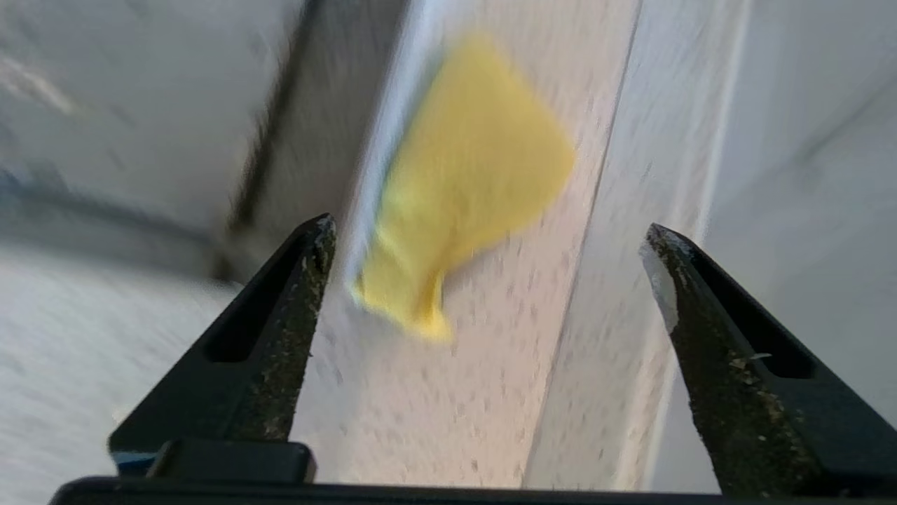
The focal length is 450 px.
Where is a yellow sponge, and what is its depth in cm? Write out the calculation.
Pixel: (484, 156)
Edge pixels: (396, 155), (521, 228)
Span in the image = √((521 - 396)² + (228 - 155)²) = 145 px
True span ≈ 4.6 cm
Depth = focal length × true span / span in the image = 450 × 4.6 / 145 = 14.3 cm
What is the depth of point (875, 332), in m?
0.12
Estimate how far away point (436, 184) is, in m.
0.13
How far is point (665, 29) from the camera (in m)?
0.20
